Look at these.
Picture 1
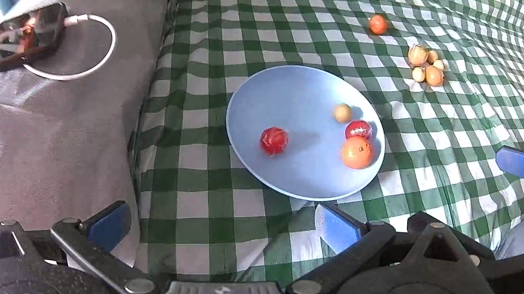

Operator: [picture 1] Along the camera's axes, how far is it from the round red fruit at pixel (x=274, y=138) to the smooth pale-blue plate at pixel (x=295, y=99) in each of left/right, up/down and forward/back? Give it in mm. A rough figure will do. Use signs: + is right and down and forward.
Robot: (39, -50, 59)
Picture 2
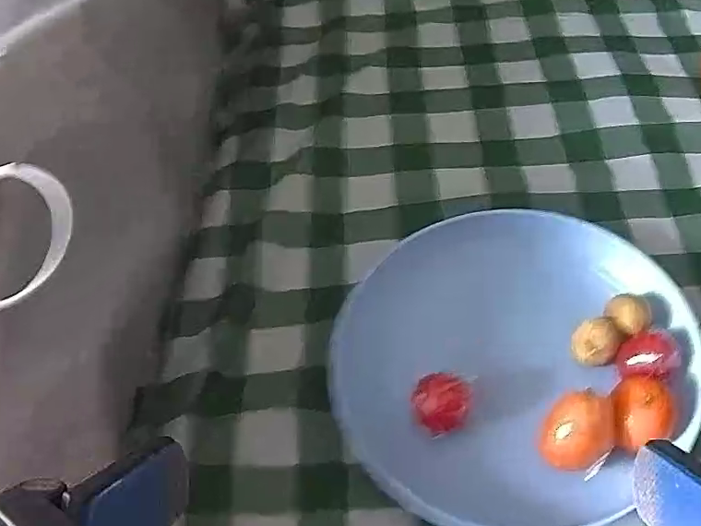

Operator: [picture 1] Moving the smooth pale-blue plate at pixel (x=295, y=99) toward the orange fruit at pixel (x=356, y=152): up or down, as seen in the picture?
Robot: down
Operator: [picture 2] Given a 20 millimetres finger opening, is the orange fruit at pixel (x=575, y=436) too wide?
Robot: Yes
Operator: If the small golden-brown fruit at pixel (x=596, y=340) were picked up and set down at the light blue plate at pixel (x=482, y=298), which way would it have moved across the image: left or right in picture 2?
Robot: left
